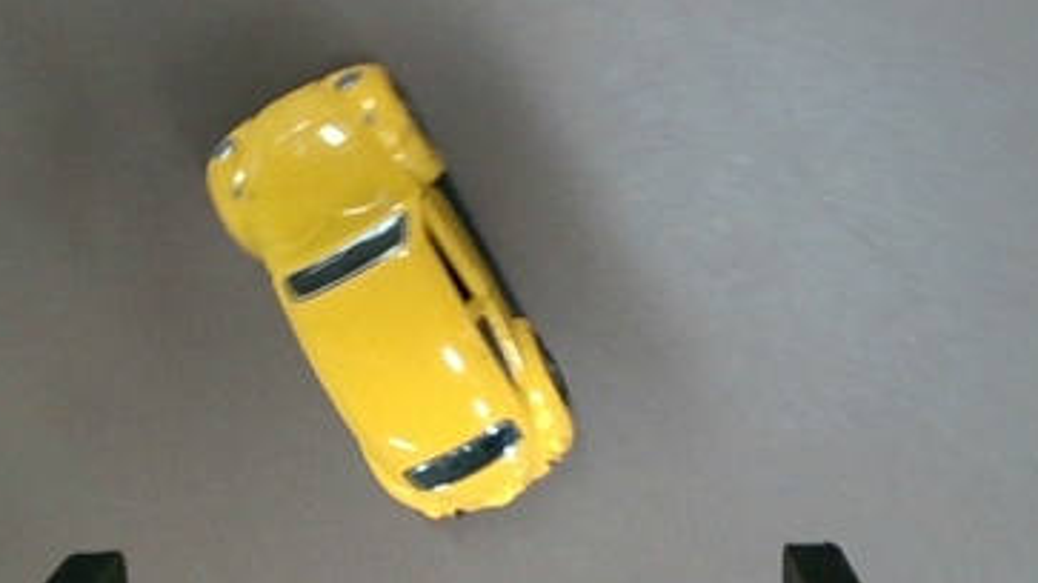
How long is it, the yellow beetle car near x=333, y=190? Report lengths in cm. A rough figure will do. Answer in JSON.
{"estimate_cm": 9}
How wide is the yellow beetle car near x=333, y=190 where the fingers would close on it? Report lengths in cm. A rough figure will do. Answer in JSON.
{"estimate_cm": 4}
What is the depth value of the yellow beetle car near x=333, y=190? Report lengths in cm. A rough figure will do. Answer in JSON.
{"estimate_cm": 22}
